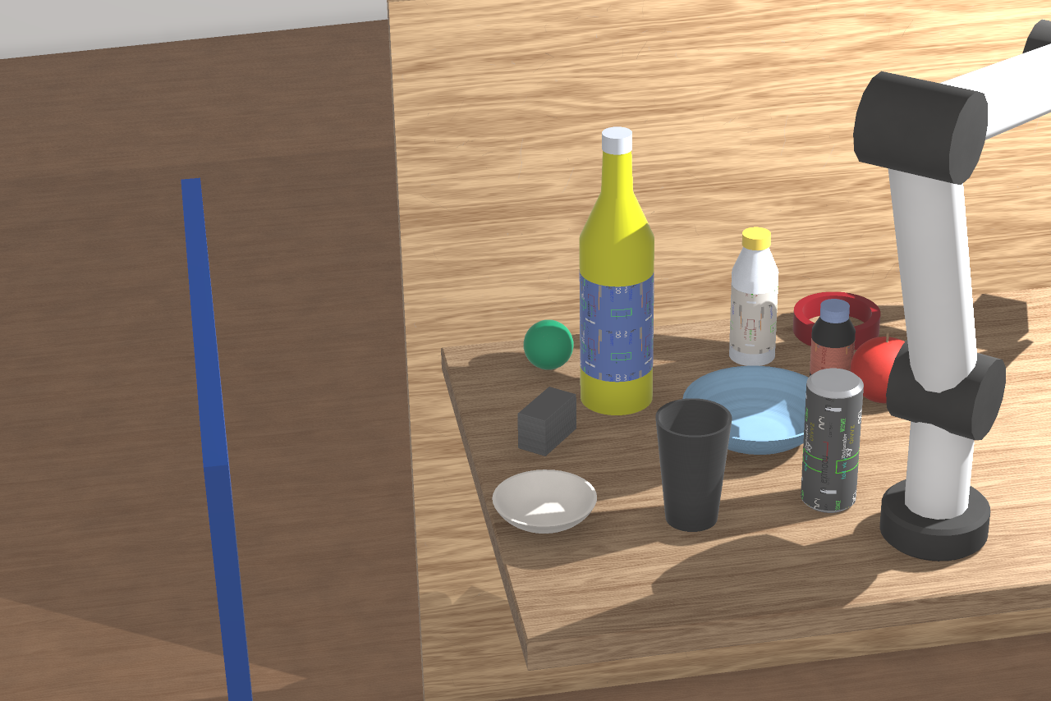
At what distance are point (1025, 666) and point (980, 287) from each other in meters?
0.58

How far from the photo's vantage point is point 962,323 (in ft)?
6.05

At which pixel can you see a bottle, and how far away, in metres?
(832, 337), 2.211 metres

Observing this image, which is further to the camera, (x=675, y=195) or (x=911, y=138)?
(x=675, y=195)

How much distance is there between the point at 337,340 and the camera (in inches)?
152.69

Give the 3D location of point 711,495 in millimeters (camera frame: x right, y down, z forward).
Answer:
(175, 136, 2002)

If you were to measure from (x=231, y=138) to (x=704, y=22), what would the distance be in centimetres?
234.4

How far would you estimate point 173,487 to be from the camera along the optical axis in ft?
11.32

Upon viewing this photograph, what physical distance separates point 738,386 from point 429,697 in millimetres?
911

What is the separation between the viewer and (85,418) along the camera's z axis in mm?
3650

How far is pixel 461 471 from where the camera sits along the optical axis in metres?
2.77

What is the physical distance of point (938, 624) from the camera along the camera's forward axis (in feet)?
9.92

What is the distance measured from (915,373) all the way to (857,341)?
0.42 m

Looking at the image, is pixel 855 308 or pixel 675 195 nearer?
pixel 855 308

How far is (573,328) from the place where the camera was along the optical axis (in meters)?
2.69

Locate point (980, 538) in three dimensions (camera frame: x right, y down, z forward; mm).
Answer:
(421, 174, 1973)

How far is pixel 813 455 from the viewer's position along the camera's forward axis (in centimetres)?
201.8

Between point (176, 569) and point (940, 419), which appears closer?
point (940, 419)
